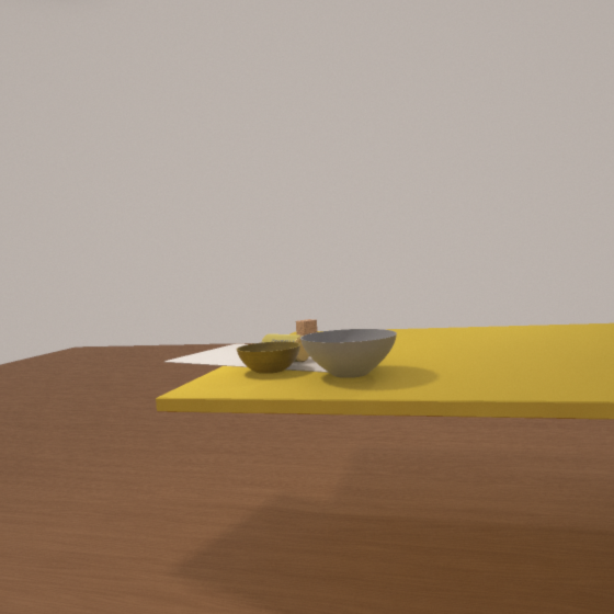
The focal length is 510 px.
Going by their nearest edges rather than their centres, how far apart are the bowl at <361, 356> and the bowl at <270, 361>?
0.030 m.
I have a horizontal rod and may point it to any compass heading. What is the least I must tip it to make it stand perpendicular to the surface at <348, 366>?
45 deg.
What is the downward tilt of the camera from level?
4 deg.
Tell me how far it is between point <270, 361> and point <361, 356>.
0.219 m.
